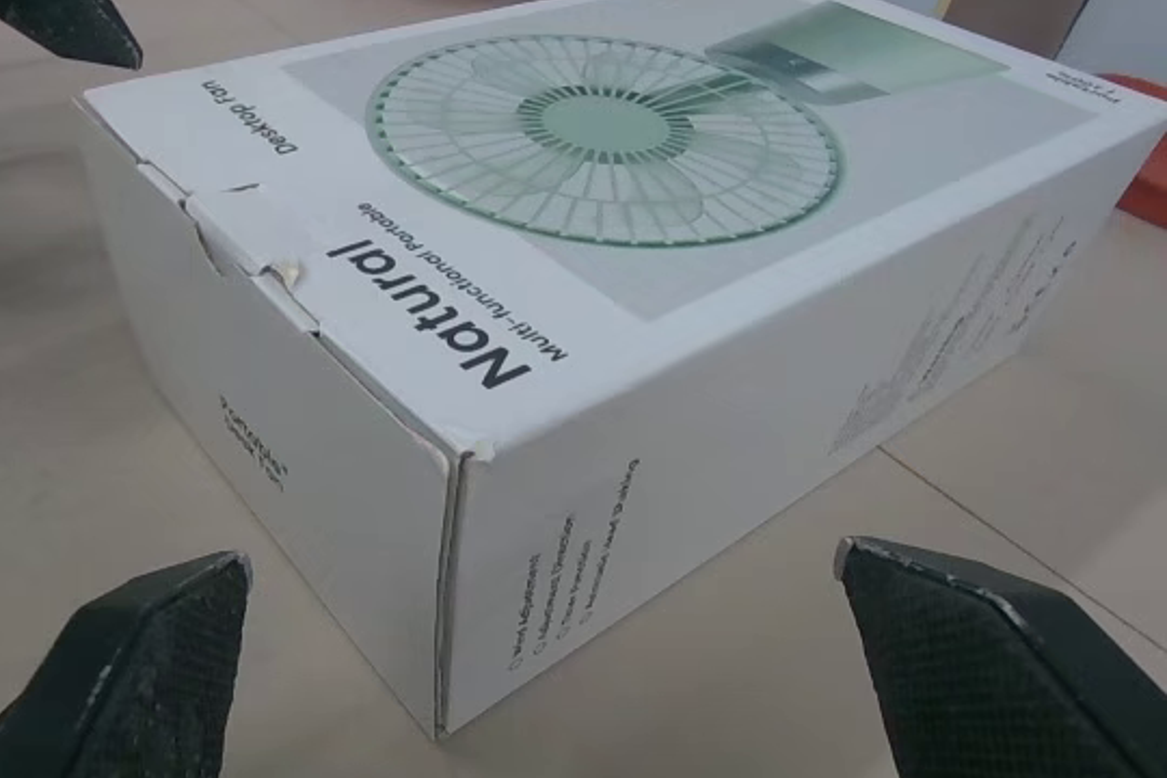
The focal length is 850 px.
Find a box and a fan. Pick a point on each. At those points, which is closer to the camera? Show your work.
Box: at (521, 299), depth ≈ 16.2 cm
Fan: at (578, 137), depth ≈ 20.8 cm
Compare the depths: 16.2 < 20.8
Answer: box
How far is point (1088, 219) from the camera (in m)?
0.265
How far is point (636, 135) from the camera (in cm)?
21.0
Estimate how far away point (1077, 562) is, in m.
0.252
